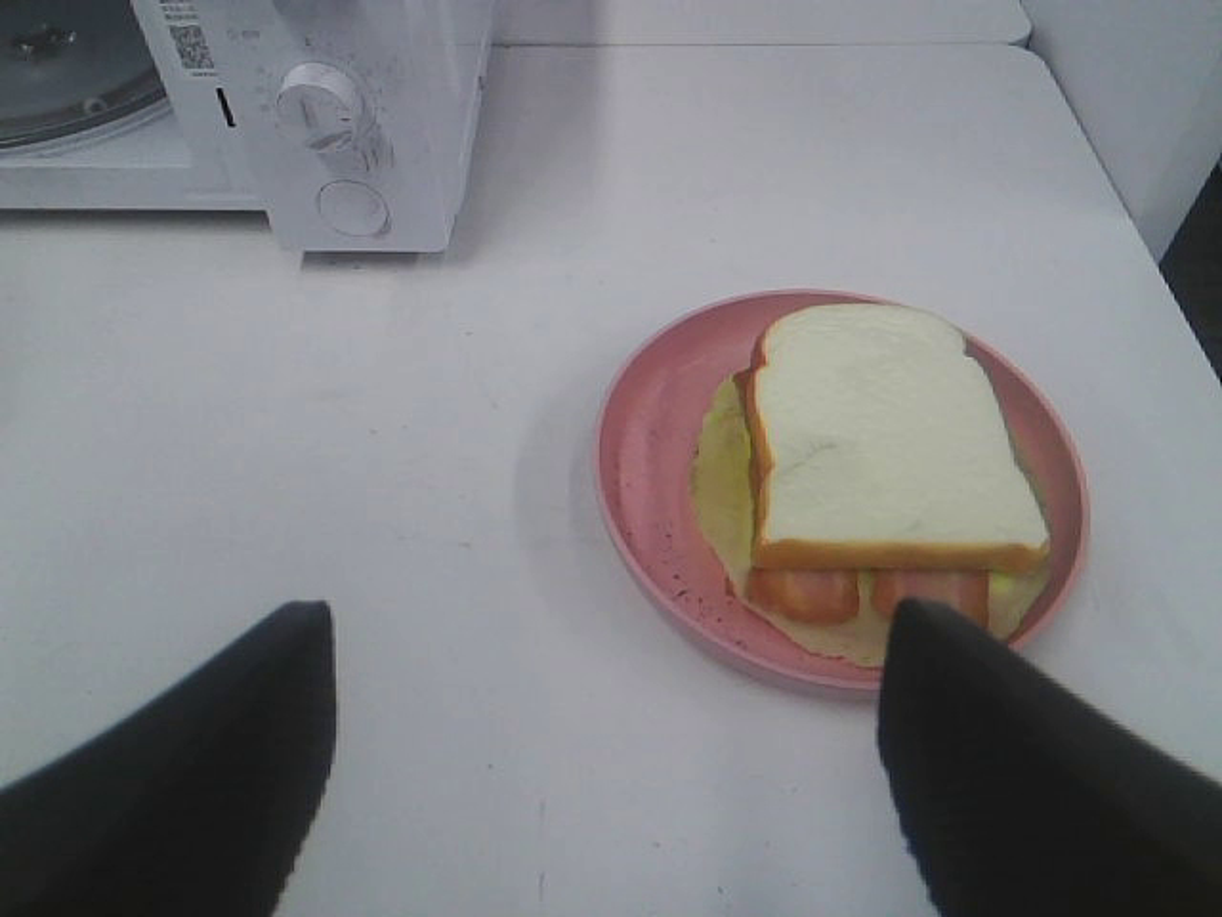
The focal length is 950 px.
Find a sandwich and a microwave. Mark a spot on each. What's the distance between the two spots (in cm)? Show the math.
Sandwich: pixel (860, 482), depth ≈ 37.7 cm
Microwave: pixel (325, 115), depth ≈ 43.7 cm
Difference across the image ≈ 28.1 cm
Depth difference = 43.7 - 37.7 = 6.0 cm
Total distance = √(difference across the image² + depth difference²) = √(28.1² + 6.0²) = 28.7 cm
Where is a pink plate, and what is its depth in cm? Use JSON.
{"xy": [659, 396], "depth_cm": 46.2}
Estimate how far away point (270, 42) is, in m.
0.428
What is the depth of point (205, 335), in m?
0.508
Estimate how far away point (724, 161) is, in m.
0.603
